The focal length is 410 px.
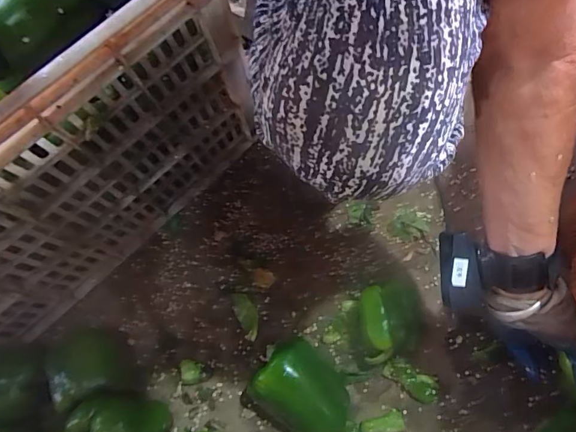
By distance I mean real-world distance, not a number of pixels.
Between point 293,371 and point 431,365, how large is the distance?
0.612ft

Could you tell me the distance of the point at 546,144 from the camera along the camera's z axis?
10.80 inches

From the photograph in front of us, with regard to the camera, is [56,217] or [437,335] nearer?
[56,217]

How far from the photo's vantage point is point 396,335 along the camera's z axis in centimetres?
45.5

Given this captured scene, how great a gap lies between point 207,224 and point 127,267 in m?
0.122

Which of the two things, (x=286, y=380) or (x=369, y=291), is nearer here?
(x=286, y=380)

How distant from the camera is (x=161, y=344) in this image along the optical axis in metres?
0.545

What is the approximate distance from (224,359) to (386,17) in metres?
0.468

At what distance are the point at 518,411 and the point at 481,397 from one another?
47 mm

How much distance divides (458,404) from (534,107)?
0.376m

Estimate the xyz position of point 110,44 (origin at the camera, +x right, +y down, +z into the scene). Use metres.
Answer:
(-0.143, -0.140, 0.365)

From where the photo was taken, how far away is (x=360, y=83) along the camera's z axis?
16.3cm

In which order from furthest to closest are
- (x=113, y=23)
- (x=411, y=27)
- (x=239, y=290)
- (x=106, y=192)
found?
1. (x=239, y=290)
2. (x=106, y=192)
3. (x=113, y=23)
4. (x=411, y=27)

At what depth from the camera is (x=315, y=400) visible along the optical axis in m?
0.433

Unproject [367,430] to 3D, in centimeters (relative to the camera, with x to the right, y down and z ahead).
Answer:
(9.8, 26.4, 47.5)

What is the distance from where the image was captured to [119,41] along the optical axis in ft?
1.207

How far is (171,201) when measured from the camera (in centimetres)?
59.2

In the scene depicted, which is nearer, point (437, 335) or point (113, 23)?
point (113, 23)

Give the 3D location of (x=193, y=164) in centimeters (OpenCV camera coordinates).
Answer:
(-12.4, -6.8, 57.0)

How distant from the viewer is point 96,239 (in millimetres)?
533

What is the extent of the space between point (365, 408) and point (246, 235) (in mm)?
278

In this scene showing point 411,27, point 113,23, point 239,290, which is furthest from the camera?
point 239,290

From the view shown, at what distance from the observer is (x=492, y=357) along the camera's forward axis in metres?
0.482
